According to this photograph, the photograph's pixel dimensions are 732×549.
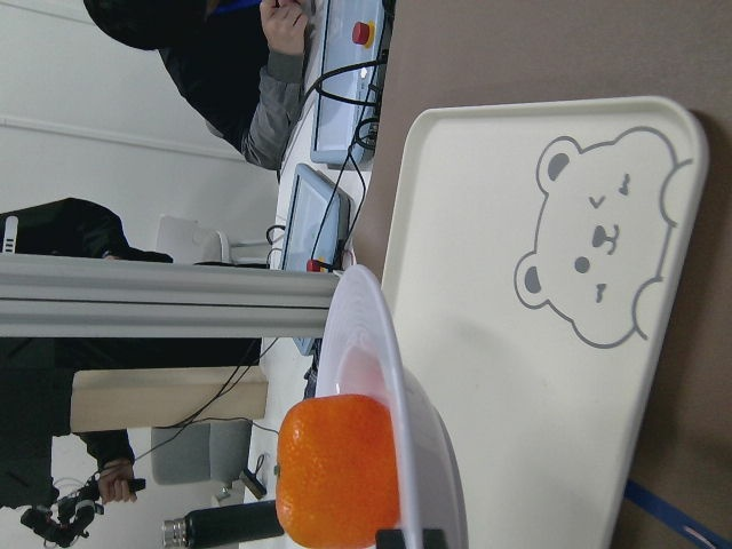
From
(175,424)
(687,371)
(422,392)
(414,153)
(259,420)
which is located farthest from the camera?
(259,420)

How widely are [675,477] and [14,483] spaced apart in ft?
4.126

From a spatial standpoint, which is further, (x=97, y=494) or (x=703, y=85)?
(x=97, y=494)

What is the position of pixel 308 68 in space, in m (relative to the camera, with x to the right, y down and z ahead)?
(-0.118, -0.408, 1.052)

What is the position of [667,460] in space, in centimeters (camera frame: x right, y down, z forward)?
(14.0, 8.7, 24.6)

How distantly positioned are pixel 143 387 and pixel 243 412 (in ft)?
0.739

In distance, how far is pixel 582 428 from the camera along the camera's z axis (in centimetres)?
28.7

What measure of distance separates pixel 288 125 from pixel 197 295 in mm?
730

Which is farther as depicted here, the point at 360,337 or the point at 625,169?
the point at 625,169

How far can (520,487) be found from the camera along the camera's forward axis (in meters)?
0.327

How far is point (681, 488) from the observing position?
239mm

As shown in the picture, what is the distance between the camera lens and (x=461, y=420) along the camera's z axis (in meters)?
0.384

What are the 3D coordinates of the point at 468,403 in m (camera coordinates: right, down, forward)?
(0.072, 0.093, 0.379)

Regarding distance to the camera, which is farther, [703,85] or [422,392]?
[703,85]

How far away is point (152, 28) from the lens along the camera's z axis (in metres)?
1.011

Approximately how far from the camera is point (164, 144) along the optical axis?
88.85 inches

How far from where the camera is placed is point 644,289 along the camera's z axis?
25.8 cm

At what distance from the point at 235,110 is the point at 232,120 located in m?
0.026

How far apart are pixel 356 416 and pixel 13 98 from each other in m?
2.377

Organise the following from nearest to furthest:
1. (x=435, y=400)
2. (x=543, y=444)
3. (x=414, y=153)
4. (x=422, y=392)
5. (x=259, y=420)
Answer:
(x=422, y=392) < (x=543, y=444) < (x=435, y=400) < (x=414, y=153) < (x=259, y=420)

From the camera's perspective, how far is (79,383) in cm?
110.0

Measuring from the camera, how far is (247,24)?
1.150 meters

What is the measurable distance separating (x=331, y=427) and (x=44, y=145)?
234.2 cm
